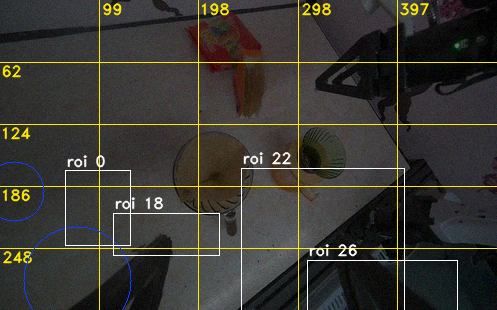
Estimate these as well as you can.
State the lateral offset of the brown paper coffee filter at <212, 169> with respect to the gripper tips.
6.2 centimetres to the left
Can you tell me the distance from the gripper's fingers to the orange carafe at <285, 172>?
30.7 centimetres
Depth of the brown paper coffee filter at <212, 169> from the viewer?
29.3 centimetres
